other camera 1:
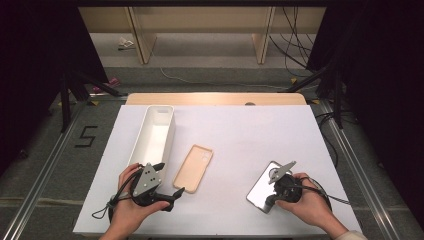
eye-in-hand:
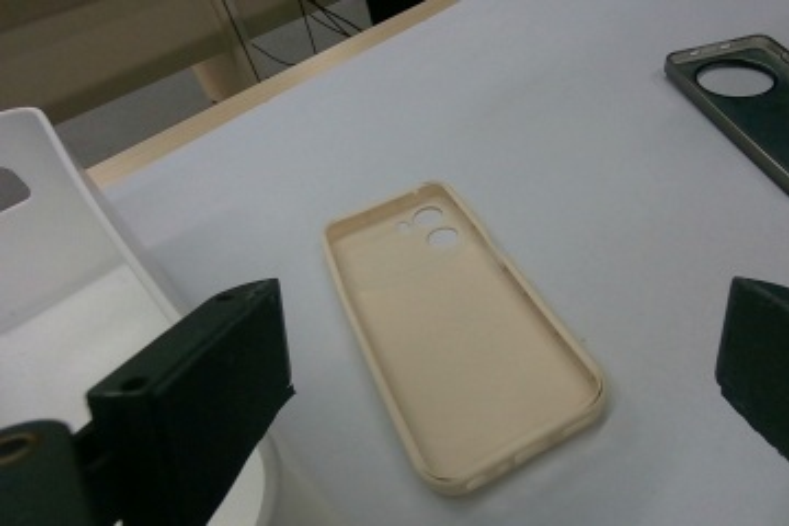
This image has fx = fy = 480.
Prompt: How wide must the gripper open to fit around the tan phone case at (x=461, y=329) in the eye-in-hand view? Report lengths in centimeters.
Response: 8.2 centimetres.

